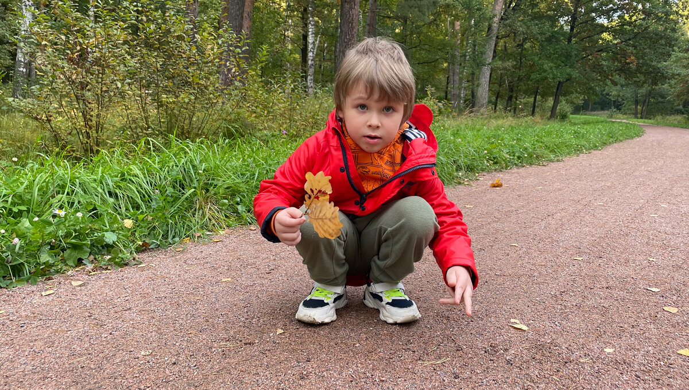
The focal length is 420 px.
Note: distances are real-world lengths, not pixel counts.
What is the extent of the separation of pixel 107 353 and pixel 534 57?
70.8 ft

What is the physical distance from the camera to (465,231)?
177cm

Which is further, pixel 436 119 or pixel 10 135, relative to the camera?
pixel 436 119

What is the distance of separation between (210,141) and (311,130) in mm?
1626

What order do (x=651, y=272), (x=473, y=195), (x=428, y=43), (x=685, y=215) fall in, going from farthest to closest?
(x=428, y=43)
(x=473, y=195)
(x=685, y=215)
(x=651, y=272)

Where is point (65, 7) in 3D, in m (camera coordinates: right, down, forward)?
(-2.30, -1.54, 3.49)

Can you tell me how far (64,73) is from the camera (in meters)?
3.63

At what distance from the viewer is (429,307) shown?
2.03 metres

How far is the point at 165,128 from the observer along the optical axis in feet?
14.7

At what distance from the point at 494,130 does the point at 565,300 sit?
7.46m

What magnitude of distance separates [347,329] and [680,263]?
2.24 meters

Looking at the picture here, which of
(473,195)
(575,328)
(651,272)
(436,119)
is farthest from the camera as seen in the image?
(436,119)

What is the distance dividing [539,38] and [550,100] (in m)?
15.9

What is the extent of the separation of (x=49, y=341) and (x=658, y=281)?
300 cm

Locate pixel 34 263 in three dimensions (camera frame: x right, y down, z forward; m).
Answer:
(-1.75, 0.39, 2.39)

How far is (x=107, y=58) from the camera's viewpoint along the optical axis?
12.4 feet

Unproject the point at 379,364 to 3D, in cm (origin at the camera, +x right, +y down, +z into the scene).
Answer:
(13, 62, 155)

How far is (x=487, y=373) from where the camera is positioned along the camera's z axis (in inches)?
59.1

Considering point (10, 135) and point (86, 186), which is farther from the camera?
point (10, 135)

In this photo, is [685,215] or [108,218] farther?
[685,215]

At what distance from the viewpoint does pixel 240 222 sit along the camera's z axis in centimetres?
344

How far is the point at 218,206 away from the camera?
3439 millimetres

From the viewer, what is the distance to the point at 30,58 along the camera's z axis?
366 centimetres
